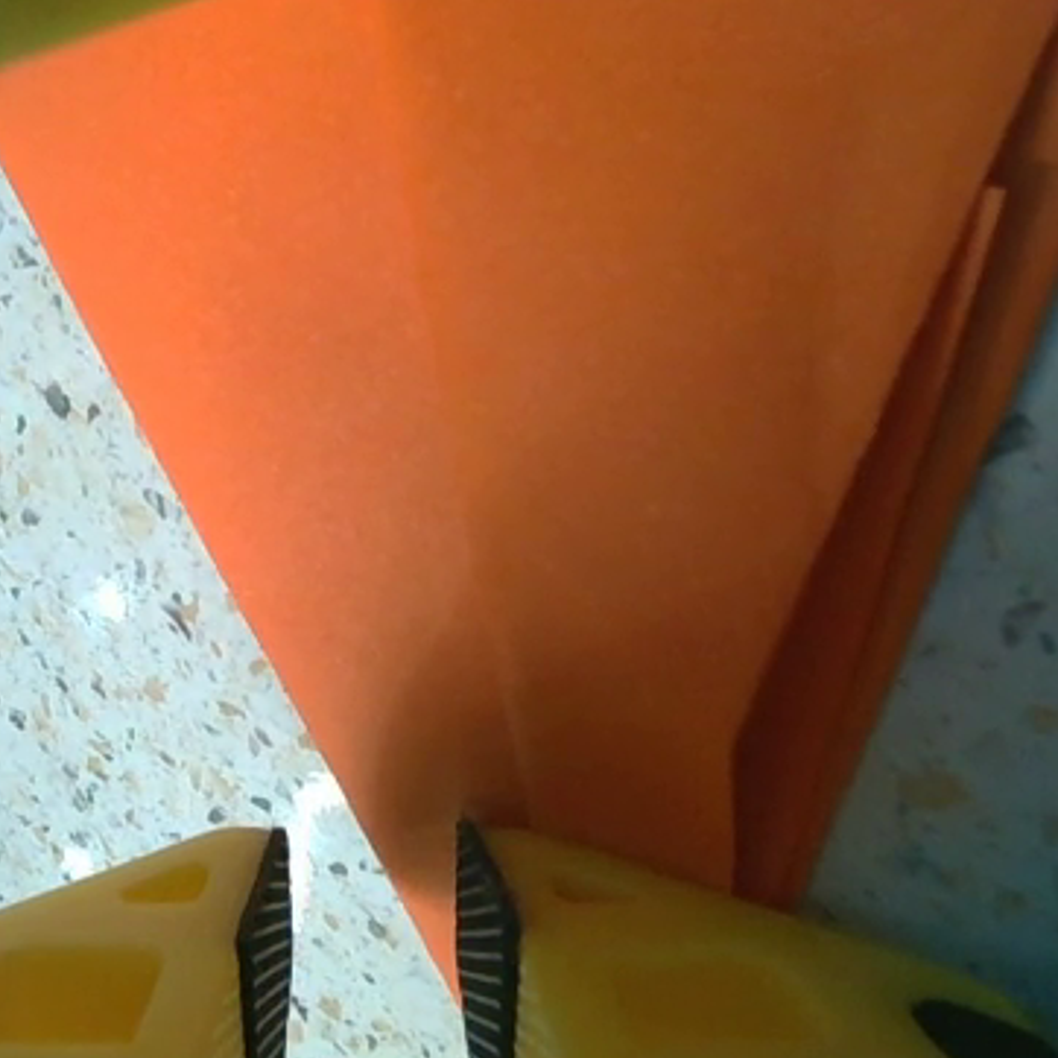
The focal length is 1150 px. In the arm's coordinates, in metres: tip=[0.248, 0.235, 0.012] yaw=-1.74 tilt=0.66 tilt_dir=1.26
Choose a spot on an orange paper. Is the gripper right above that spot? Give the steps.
Orange paper: pixel (510, 244)
Where the gripper would land: (422, 842)
Gap right in the picture: about 0.007 m
Gap up in the picture: about 0.052 m
Picture right, in the arm's axes = (cos(yaw), sin(yaw)) = (cos(-1.74), sin(-1.74)) = (-0.168, -0.986)
Picture up, in the arm's axes = (-sin(yaw), cos(yaw)) = (0.986, -0.168)
Move = gap right * picture right + gap up * picture up = 0.007 * (-0.168, -0.986) + 0.052 * (0.986, -0.168) = (0.050, -0.016) m
Target = tip + move = (0.248, 0.235) + (0.050, -0.016) = (0.298, 0.219) m
Distance to move = sqrt(0.050^2 + (-0.016)^2) = 0.052 m
Lined up (within 0.02 m)? 0.052 >= 0.02, so no
